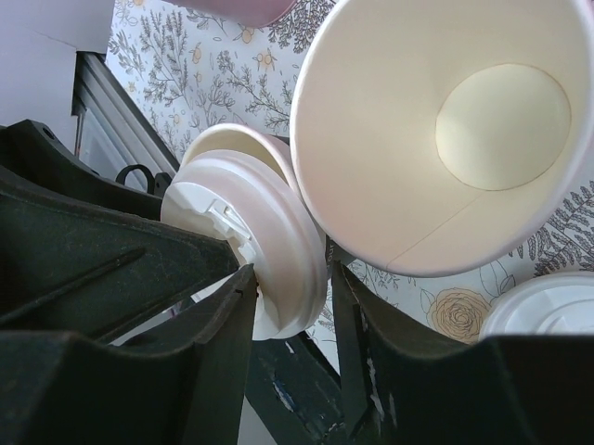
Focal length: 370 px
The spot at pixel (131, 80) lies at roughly 410 millimeters from the camera.
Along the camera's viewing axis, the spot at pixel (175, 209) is 162 millimeters out.
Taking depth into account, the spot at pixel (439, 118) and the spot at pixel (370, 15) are 86 millimeters apart.
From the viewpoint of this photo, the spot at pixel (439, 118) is 185 millimeters away.
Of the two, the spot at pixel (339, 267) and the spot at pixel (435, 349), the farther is the spot at pixel (339, 267).
